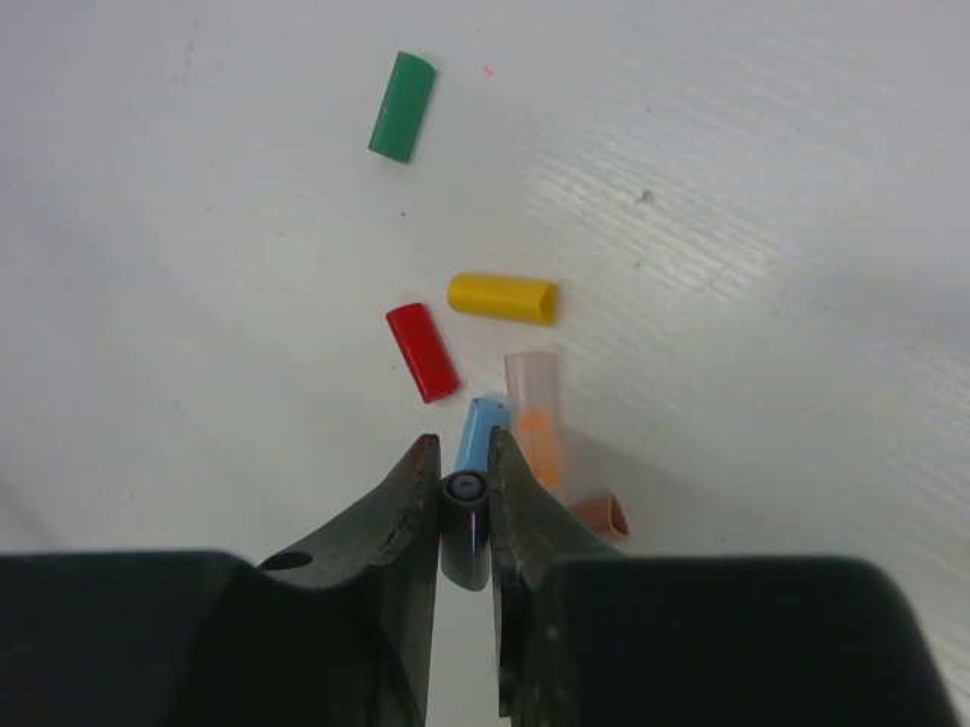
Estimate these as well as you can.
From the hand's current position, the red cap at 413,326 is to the left.
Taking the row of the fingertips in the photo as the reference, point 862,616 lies below it.
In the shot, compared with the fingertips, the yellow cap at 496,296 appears higher.
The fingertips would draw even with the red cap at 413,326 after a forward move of 4.9 cm.
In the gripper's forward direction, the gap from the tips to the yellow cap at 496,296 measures 4.5 cm.
